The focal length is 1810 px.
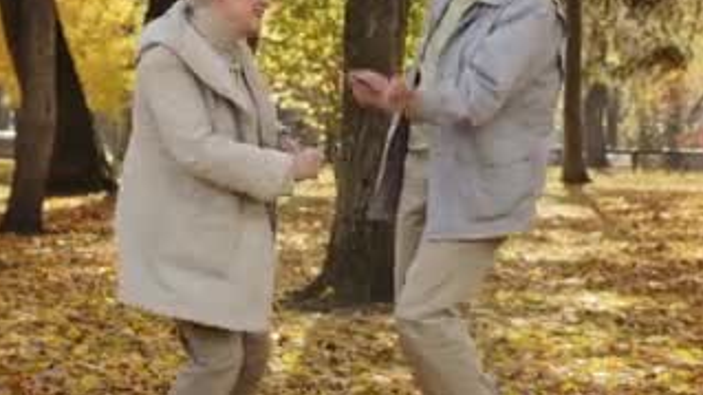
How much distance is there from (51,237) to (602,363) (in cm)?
950

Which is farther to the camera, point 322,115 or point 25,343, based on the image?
point 322,115

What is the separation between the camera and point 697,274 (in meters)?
16.1

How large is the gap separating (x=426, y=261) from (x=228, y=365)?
70 cm

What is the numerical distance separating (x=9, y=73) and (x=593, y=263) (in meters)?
17.8

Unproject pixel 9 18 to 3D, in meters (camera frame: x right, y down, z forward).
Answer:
(-4.22, -2.21, 22.51)

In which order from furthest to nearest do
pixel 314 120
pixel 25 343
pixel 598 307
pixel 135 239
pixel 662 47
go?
pixel 314 120, pixel 662 47, pixel 598 307, pixel 25 343, pixel 135 239

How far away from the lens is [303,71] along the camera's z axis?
3405 centimetres

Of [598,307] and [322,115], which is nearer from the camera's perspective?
[598,307]

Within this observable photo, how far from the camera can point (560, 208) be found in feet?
88.0

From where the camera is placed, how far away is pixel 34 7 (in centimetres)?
1825

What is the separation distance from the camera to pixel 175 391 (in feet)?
18.1

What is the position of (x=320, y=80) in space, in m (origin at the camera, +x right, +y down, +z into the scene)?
(-0.58, -2.20, 33.97)

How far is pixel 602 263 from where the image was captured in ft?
56.1

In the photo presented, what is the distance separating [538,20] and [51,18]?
44.1 ft

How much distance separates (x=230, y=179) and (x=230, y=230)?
6.9 inches

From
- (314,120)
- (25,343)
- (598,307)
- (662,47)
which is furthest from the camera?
(314,120)

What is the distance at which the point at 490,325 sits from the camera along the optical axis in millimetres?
11721

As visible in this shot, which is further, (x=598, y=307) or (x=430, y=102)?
(x=598, y=307)

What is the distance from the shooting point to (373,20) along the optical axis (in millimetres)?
11371

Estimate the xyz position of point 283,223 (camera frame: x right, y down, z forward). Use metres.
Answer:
(-0.80, 0.31, 21.32)

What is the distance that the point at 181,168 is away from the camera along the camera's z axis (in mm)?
5328

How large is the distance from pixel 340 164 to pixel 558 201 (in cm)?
1748
